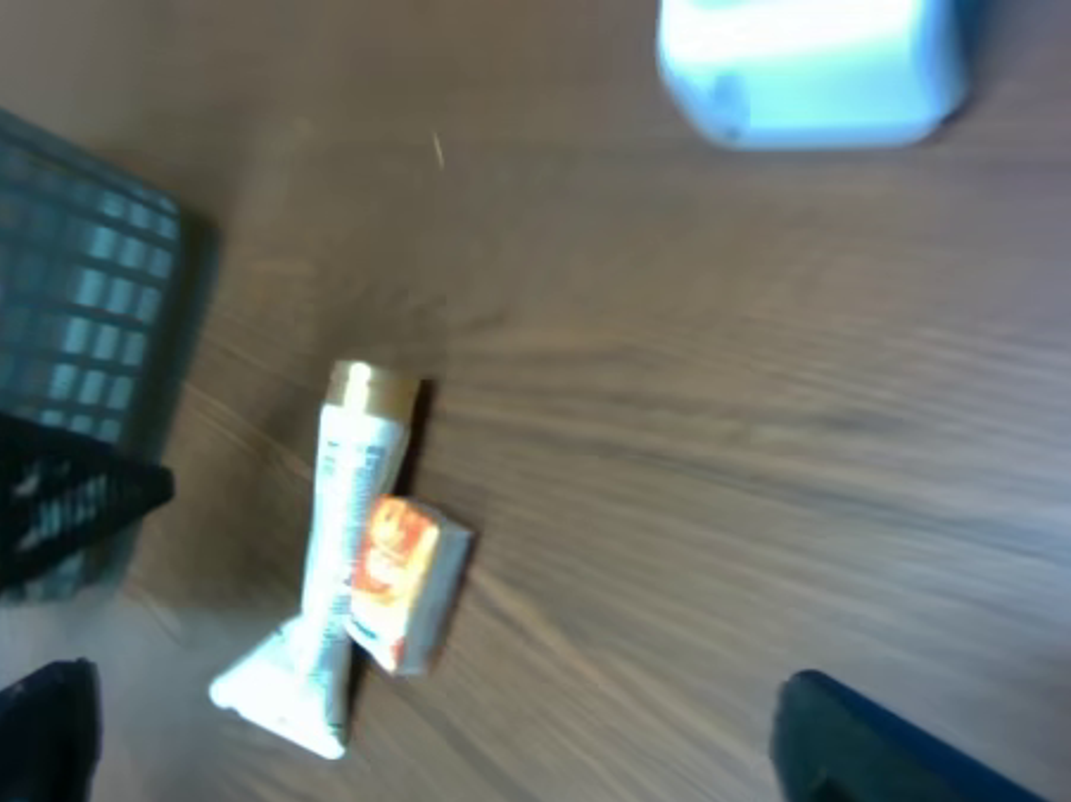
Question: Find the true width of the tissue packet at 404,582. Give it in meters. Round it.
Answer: 0.05 m

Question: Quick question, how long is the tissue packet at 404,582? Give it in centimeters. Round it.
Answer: 8 cm

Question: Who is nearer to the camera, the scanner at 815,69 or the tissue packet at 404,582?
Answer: the scanner

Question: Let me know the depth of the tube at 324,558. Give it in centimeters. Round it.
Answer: 38 cm

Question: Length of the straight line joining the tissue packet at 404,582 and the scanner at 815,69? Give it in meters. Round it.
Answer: 0.25 m

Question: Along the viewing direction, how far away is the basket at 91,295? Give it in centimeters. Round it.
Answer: 56 cm

